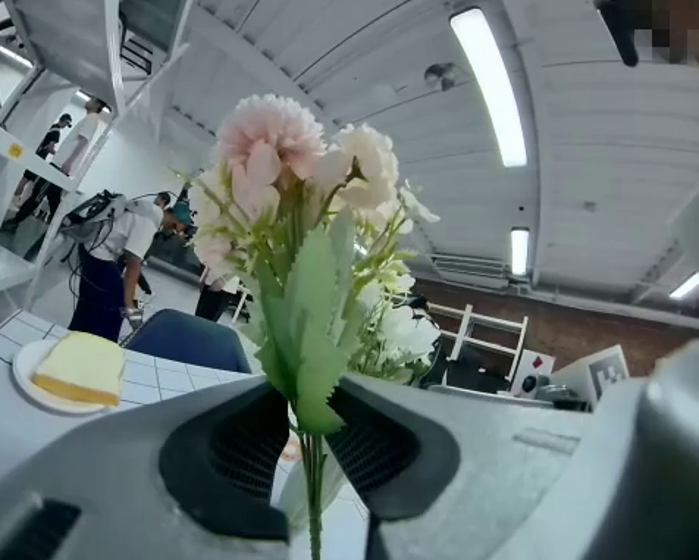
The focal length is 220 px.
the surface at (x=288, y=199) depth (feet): 0.3
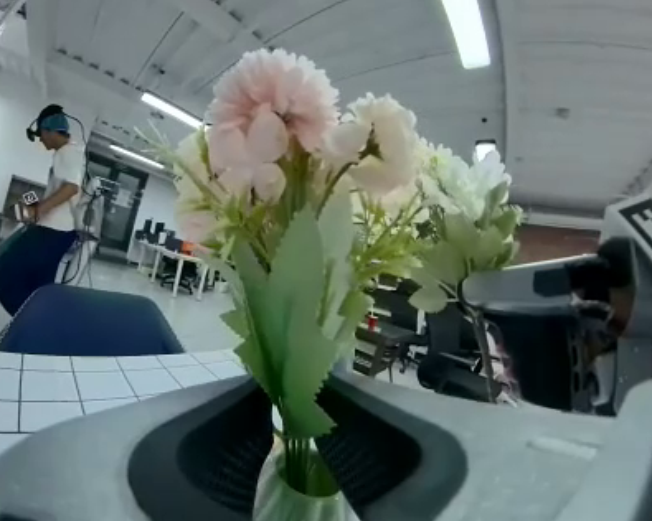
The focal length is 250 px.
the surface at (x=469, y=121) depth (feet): 7.6
